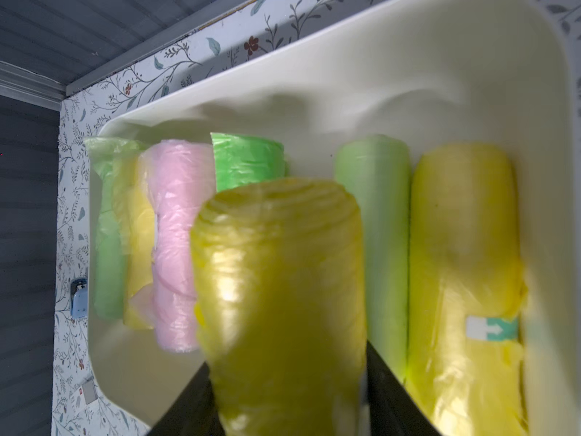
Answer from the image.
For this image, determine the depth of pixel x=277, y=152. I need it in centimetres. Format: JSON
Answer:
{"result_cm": 15.3}
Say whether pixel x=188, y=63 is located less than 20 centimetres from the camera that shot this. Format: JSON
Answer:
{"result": false}
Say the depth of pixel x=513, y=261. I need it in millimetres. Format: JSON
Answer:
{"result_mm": 111}
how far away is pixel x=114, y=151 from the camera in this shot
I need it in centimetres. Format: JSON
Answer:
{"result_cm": 22.6}
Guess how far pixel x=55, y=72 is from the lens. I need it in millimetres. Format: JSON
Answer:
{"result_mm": 491}
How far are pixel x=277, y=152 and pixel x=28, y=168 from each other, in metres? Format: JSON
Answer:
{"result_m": 0.654}
